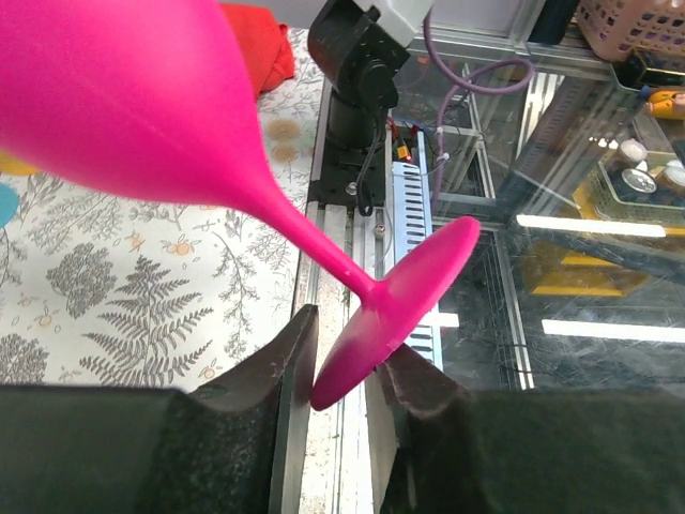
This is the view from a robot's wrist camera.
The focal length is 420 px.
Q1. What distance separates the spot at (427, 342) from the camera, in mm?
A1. I'd estimate 359 millimetres.

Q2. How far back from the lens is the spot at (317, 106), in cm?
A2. Its depth is about 52.4 centimetres.

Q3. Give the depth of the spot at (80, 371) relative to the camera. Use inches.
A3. About 12.5 inches from the camera.

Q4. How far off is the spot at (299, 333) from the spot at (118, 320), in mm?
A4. Straight line: 285 millimetres.

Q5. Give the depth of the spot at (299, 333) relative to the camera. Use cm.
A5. About 11.9 centimetres from the camera.

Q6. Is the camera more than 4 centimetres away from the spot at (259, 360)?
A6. Yes.

